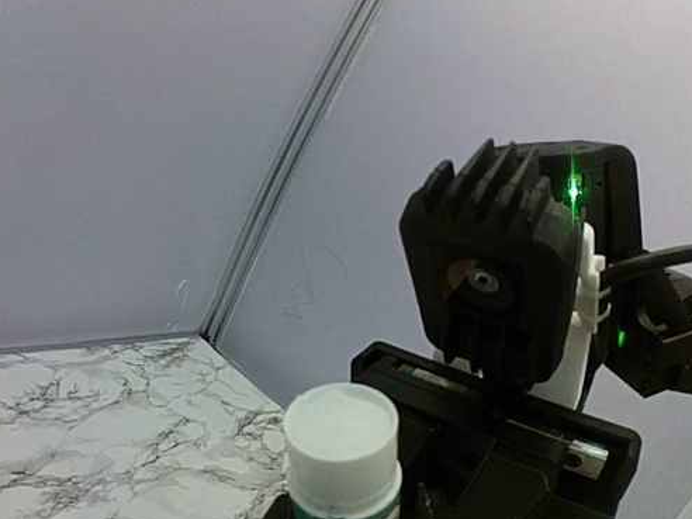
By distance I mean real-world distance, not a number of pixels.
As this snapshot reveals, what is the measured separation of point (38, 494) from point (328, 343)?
1.662 feet

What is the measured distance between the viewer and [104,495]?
1.305 feet

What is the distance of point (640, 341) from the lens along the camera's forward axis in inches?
7.42

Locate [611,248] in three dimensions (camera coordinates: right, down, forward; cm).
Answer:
(11.8, -0.5, 18.9)

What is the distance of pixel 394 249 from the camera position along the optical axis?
72.8cm

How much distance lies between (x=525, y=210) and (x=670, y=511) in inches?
27.81

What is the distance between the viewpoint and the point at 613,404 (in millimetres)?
564

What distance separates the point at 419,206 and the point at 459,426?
0.235 feet

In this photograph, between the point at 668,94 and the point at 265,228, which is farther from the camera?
the point at 265,228

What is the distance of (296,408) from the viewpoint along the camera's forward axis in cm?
7.1

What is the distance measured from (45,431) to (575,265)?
54.4cm

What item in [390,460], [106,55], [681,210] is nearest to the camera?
[390,460]

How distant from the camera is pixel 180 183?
66.9 cm

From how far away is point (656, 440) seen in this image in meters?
0.529

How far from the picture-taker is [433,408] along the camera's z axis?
0.445 feet

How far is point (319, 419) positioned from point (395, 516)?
0.077ft

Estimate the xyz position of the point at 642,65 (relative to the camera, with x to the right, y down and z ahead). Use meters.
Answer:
(0.421, -0.280, 0.549)

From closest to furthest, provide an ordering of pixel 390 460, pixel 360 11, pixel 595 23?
pixel 390 460
pixel 595 23
pixel 360 11

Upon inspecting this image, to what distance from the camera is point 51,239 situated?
1.730ft

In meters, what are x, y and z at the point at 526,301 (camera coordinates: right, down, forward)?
(0.036, 0.008, 0.090)

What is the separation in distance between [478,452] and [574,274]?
6.6 centimetres

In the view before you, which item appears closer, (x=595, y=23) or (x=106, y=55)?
(x=106, y=55)

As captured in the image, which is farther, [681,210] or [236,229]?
[236,229]
